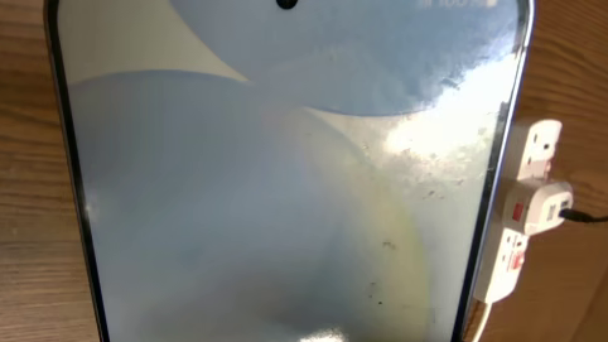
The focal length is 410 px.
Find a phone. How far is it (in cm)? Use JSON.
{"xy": [284, 126], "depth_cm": 7.5}
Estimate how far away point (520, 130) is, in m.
0.390
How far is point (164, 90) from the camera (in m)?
0.073
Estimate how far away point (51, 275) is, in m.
0.242
